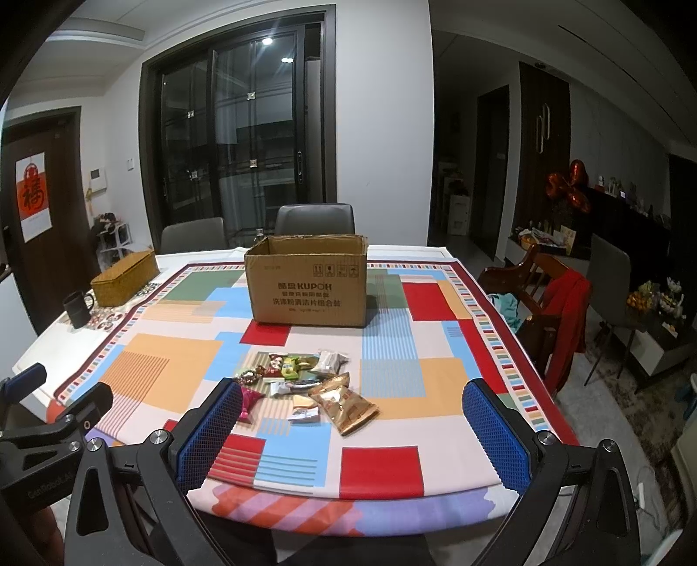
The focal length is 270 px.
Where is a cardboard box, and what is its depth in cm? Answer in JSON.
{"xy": [301, 280], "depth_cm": 48.4}
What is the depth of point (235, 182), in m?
1.65
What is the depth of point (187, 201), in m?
1.74
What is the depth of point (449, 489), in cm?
23.8
